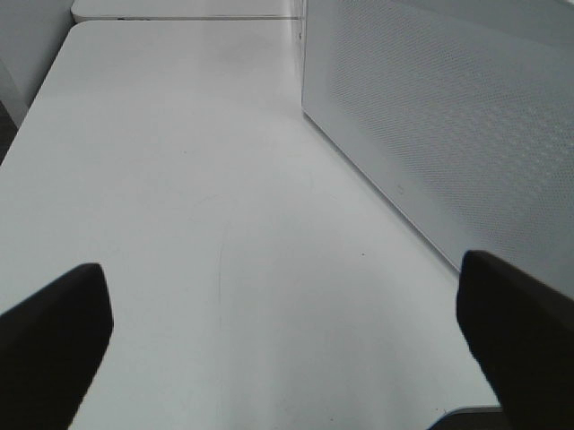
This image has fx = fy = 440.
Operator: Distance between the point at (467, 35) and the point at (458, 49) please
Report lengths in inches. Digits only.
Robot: 0.5
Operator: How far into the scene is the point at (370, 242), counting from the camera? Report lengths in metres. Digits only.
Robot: 0.425
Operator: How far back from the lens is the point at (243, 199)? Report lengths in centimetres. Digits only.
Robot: 46.1
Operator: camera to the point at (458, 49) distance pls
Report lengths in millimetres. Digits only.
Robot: 304
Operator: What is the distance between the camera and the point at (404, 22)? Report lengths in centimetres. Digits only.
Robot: 34.0
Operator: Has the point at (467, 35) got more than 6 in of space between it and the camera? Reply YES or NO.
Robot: YES
